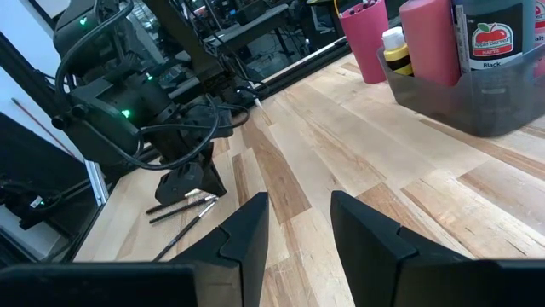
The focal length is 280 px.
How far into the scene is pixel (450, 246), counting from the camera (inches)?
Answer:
Around 8.6 inches
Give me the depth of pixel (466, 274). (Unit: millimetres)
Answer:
Around 40 millimetres
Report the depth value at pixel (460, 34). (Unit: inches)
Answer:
Around 10.8 inches
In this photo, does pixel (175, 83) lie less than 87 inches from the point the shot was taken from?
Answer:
Yes
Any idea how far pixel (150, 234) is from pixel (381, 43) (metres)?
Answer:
Around 0.494 metres
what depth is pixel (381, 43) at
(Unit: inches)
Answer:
Around 18.5 inches
